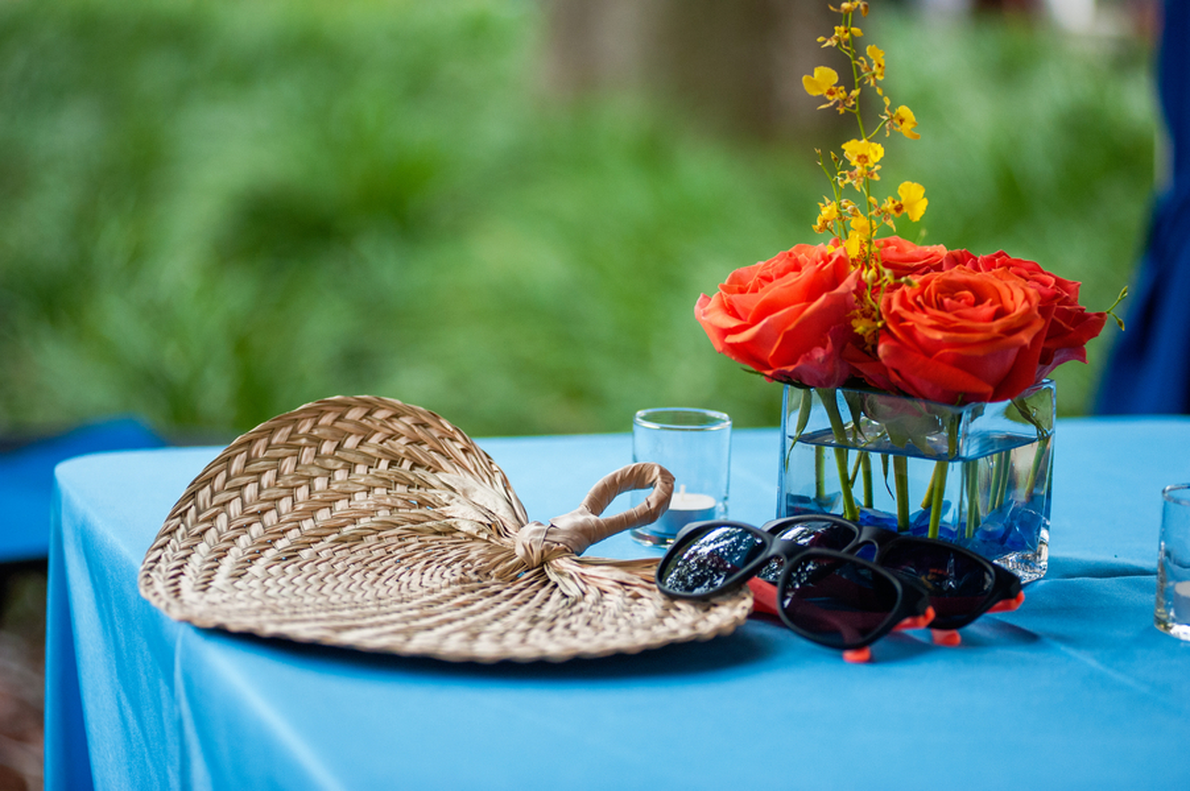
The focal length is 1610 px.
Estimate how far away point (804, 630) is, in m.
0.722
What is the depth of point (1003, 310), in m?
0.734
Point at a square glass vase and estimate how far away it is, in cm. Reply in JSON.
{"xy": [925, 467], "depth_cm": 78.4}
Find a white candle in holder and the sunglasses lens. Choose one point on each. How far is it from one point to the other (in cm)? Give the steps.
White candle in holder: pixel (686, 463), depth ≈ 90.4 cm
Sunglasses lens: pixel (838, 600), depth ≈ 72.9 cm
Difference in the image plane ≈ 8.1 cm
Depth difference = 90.4 − 72.9 = 17.5 cm
Distance = √(difference in the image plane² + depth difference²) = √(8.1² + 17.5²) = 19.3 cm
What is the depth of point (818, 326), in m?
0.751
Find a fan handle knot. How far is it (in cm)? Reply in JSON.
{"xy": [590, 518], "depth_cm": 79.5}
